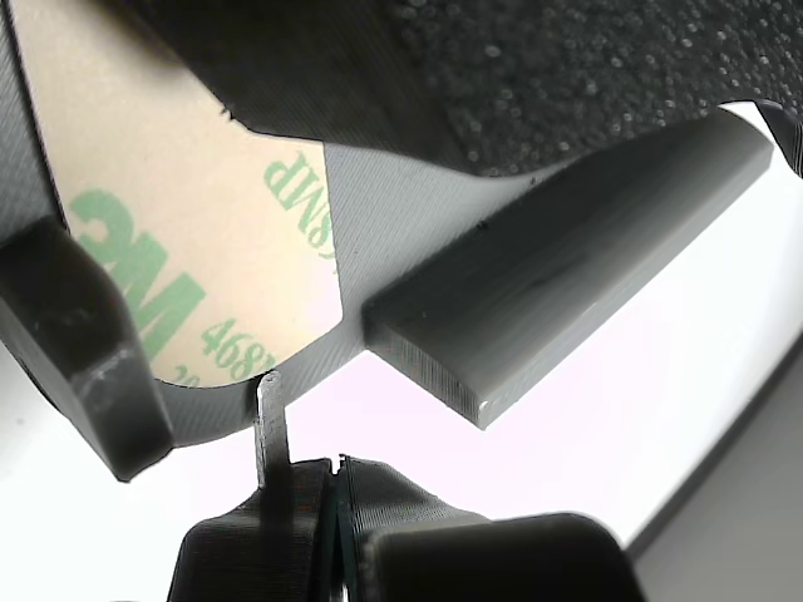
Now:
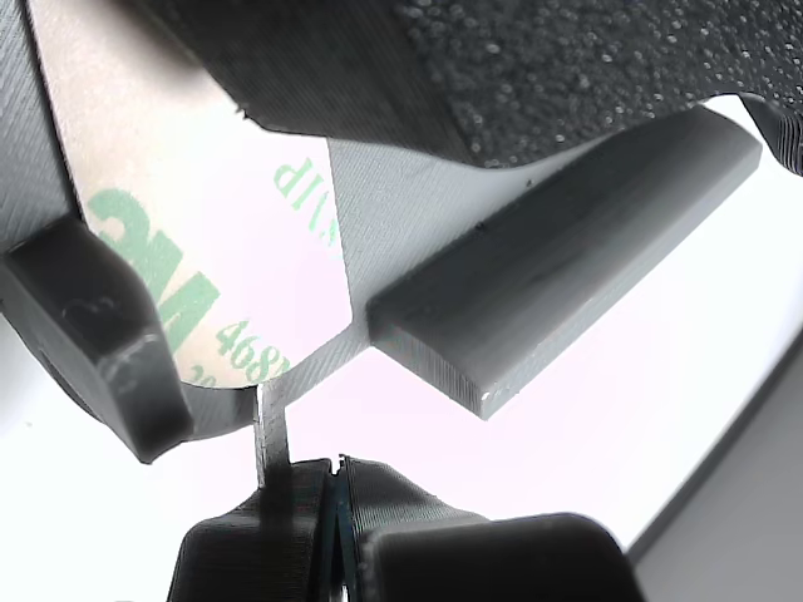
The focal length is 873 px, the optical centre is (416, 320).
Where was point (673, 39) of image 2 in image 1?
[688, 43]
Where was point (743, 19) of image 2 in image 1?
[763, 22]
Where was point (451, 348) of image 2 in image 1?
[448, 354]
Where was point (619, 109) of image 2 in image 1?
[627, 116]
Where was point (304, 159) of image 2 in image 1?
[297, 156]
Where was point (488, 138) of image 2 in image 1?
[487, 146]
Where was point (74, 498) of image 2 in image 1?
[65, 494]
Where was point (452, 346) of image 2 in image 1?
[449, 353]
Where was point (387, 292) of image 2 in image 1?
[383, 294]
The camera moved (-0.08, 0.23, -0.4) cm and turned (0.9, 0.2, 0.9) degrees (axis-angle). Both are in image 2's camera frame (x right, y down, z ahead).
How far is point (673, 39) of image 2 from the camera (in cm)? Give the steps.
Match in image 1: (688, 43)
Lens distortion: too large to triangulate
Estimated depth: about 5.8 cm
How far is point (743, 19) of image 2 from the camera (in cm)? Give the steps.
Match in image 1: (763, 22)
Lens distortion: too large to triangulate
Estimated depth: about 5.7 cm
